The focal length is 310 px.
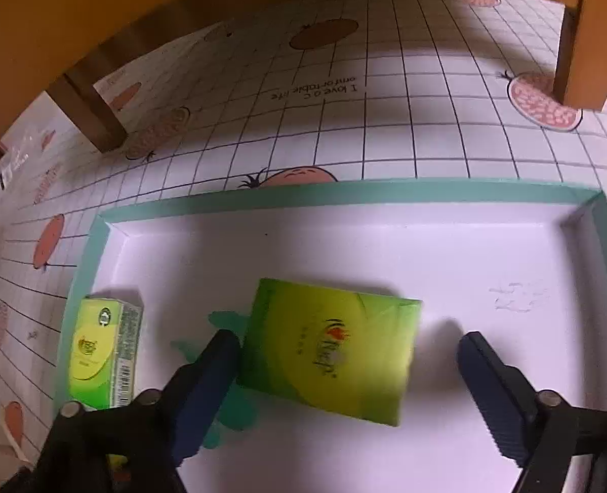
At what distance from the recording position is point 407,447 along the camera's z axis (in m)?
0.101

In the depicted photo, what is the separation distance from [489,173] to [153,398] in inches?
7.07

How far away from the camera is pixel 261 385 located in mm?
108

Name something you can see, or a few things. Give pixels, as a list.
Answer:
- dragonfly toy (227,407)

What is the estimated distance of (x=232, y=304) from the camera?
0.502 feet

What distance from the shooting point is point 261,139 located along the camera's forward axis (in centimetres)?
20.5

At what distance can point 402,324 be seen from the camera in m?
0.102

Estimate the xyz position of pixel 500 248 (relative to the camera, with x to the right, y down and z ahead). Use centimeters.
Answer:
(9.0, 0.1, 12.3)

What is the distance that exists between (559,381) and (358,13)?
36.6 centimetres

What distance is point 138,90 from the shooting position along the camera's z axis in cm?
33.8

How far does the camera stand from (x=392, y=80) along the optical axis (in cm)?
19.7

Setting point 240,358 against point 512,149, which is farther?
point 512,149

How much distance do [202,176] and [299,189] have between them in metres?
0.100

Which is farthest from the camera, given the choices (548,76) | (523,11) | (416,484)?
(523,11)

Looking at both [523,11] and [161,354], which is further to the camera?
[523,11]

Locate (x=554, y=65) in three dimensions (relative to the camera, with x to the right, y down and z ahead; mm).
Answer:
(205, -157, 164)

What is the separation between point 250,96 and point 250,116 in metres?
0.028

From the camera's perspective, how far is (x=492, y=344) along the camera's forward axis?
10.7cm
